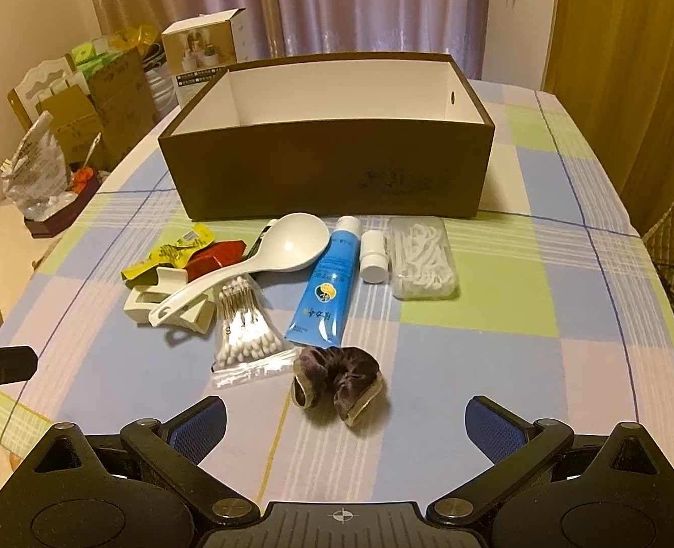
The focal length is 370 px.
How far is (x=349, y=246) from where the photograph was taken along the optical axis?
1.180 feet

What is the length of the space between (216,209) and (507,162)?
398 mm

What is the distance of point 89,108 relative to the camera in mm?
988

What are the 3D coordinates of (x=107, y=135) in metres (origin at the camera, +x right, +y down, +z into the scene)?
(-0.800, -0.503, 1.089)

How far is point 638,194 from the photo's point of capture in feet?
2.566

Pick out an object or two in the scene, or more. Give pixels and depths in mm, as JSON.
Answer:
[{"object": "checked tablecloth", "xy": [470, 353], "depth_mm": 298}]

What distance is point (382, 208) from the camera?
0.413m

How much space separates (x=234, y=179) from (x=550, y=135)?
20.26 inches

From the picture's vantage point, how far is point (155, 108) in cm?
140.2

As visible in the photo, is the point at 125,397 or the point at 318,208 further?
the point at 318,208

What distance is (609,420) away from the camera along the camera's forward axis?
0.785 feet

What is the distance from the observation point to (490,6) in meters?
1.083

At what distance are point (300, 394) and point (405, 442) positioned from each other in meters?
0.084

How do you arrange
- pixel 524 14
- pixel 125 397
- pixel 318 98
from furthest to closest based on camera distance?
pixel 524 14
pixel 318 98
pixel 125 397

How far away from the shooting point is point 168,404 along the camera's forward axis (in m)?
0.279

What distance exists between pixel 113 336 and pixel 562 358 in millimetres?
427

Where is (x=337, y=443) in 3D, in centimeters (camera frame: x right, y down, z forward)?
(0.0, 12.2, 25.4)

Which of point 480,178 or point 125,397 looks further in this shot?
point 480,178
